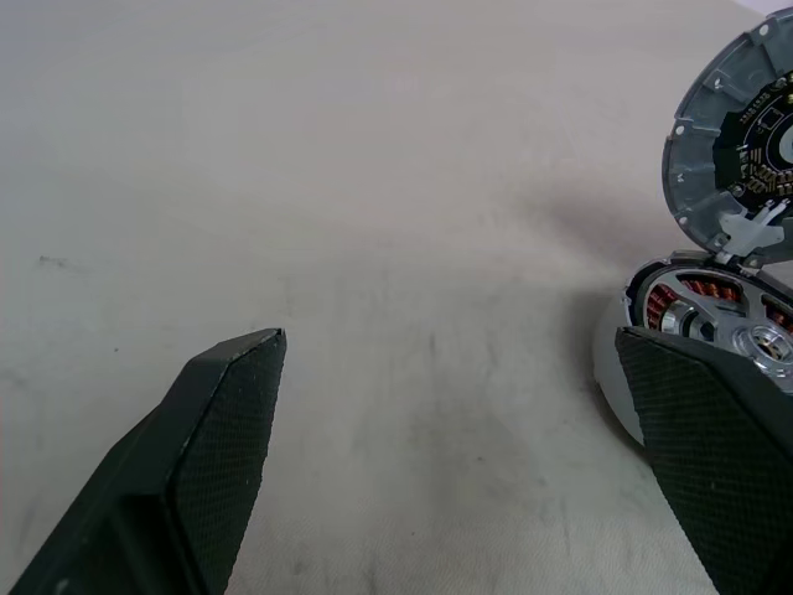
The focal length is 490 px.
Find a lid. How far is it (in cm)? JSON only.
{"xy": [727, 151], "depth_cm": 16.9}
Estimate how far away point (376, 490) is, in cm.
13.6
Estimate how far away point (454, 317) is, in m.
0.184
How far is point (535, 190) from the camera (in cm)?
25.0
